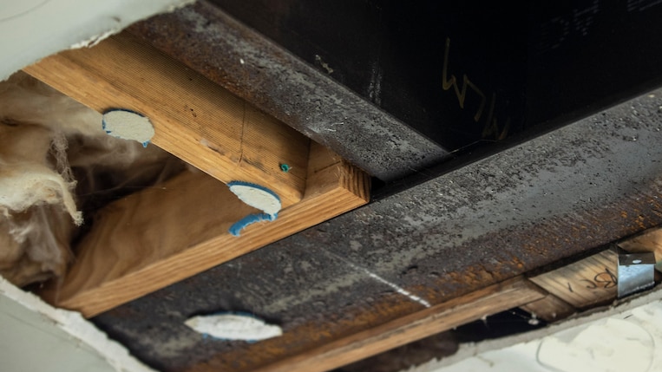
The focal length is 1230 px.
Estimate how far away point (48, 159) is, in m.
1.358
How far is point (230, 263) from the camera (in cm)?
141.2
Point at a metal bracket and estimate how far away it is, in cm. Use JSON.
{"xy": [635, 272], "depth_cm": 135.1}
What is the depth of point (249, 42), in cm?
111.1
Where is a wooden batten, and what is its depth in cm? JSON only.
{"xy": [376, 339], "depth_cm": 151.4}
